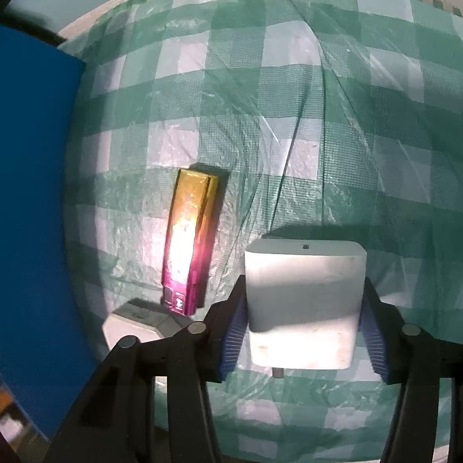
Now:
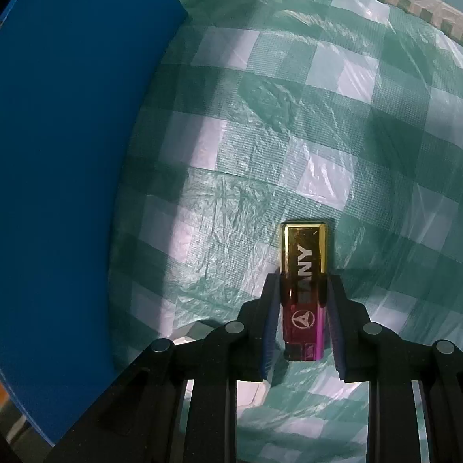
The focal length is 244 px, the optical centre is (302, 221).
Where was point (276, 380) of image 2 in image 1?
hidden
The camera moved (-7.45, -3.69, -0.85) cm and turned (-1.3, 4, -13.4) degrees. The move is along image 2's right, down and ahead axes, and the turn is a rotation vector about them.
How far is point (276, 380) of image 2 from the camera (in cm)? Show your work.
Match in image 1: hidden, so can't triangulate
Depth ≈ 13.3 cm
